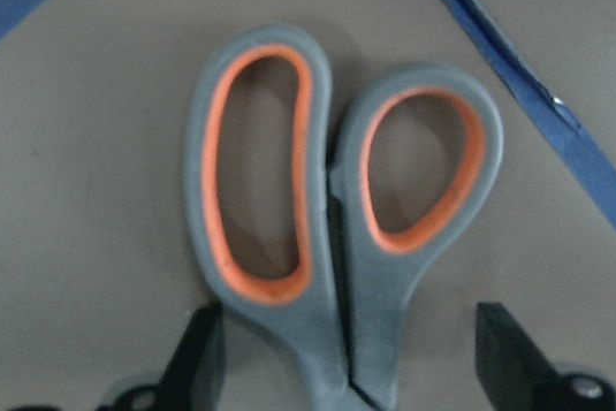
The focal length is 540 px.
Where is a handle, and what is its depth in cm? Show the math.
Location: (295, 306)
Opposite edges: (189, 223), (325, 216)
Size in pixels = √((325 − 189)² + (223 − 216)²) = 136 px
Real size ≈ 3.4 cm
Distance from the camera = focal length × real size / size in pixels = 540 × 3.4 / 136 = 13.5 cm
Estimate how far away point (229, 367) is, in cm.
14.6
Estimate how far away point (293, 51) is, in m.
0.130
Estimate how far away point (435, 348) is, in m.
0.151
